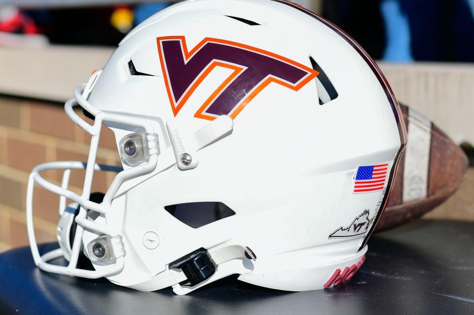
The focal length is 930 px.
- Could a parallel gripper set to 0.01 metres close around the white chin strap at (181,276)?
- No
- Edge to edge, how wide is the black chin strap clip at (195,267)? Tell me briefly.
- To fit around the black chin strap clip at (195,267), the fingers should spread 0.029 metres.
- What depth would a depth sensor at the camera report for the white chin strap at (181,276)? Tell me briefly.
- Looking through the camera, the white chin strap at (181,276) is about 0.859 metres away.
